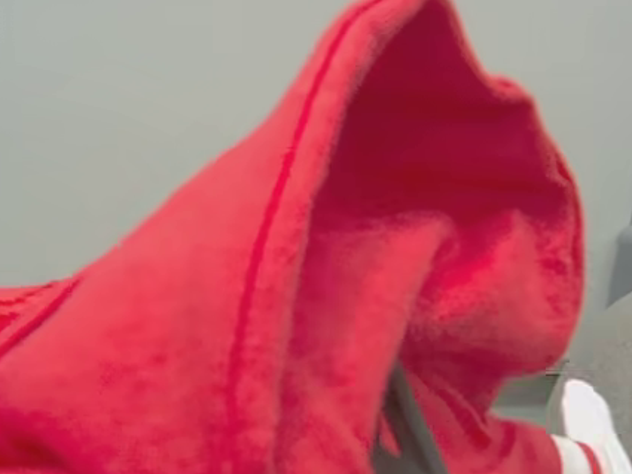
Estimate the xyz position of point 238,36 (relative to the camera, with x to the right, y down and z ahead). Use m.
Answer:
(-0.061, -0.158, 0.593)

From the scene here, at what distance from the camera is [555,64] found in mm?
598

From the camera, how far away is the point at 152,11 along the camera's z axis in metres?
0.585

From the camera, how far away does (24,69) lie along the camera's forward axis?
607mm

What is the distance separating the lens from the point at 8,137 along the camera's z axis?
0.636 m

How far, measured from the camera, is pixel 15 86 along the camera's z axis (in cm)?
61.4

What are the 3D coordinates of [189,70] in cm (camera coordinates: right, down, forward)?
(-10.3, -13.4, 60.6)

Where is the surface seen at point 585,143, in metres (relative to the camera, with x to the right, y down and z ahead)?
(0.226, -0.078, 0.628)

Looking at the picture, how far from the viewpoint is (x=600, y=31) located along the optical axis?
58.6 centimetres

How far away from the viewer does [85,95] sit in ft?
2.025

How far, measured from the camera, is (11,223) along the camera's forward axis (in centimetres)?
67.3

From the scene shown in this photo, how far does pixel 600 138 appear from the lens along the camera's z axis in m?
0.625
